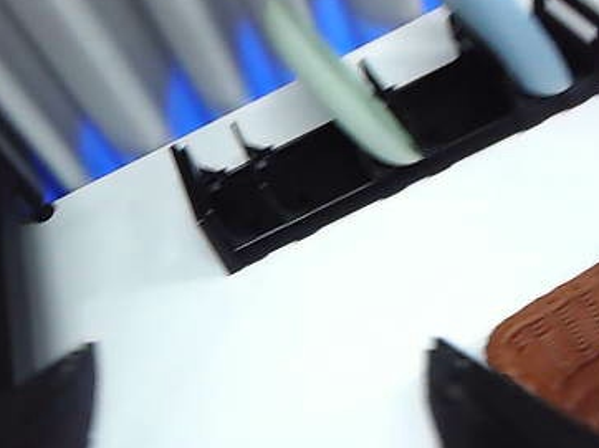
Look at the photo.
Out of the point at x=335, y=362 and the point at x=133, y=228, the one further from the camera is the point at x=133, y=228.
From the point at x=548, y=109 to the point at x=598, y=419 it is 310 mm.
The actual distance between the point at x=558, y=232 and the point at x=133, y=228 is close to 429 mm.
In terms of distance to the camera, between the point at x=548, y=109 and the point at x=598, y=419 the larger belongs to the point at x=548, y=109.
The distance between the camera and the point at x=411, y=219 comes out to 699 mm.
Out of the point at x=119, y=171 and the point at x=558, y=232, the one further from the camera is the point at x=119, y=171.
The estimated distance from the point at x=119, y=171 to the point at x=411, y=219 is 368 mm.
